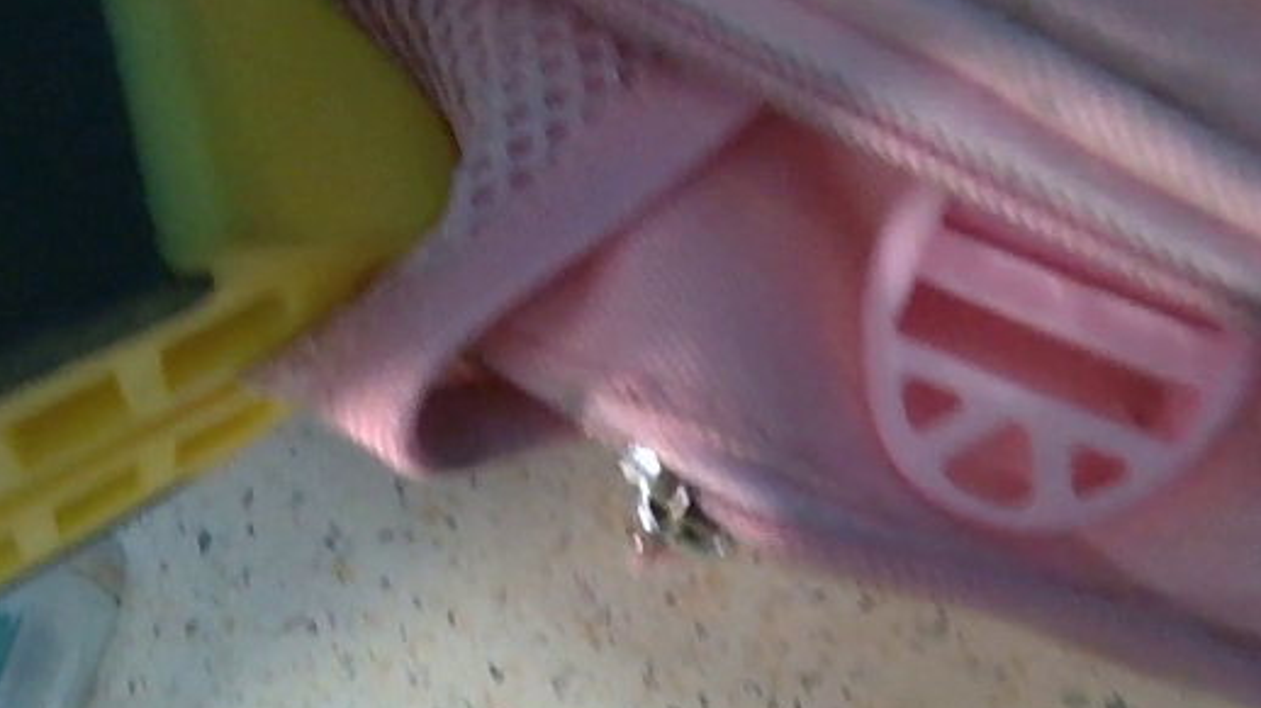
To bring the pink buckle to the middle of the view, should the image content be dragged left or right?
left
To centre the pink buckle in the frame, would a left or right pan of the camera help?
right
